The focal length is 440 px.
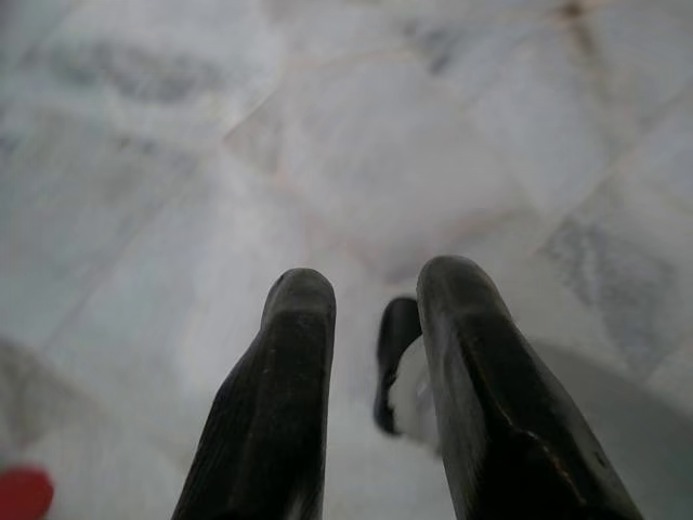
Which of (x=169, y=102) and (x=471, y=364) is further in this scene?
(x=169, y=102)

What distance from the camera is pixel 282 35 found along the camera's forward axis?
683 mm

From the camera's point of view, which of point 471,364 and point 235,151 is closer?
point 471,364

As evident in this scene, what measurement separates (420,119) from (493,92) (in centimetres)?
12.6

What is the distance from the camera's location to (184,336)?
2.112 feet

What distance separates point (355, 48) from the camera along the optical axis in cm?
68.4

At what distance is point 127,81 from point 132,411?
496 mm

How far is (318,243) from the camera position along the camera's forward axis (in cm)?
66.2

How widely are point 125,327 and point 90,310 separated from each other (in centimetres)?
5.8

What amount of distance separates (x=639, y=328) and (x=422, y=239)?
0.363 metres

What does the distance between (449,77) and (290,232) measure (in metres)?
0.348

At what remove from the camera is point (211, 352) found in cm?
64.4

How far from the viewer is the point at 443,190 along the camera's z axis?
2.211 feet

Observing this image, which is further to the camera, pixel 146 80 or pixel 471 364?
pixel 146 80

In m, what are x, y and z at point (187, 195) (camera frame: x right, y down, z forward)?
(-0.244, -0.097, 0.661)

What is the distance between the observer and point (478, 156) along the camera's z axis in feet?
2.233

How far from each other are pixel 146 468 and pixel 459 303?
701 millimetres

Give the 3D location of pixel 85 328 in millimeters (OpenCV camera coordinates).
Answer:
(-389, 100, 642)

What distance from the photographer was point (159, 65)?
675 millimetres

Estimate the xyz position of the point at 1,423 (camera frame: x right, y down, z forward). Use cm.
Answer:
(-50.1, 23.4, 63.0)

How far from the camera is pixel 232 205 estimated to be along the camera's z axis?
0.663m
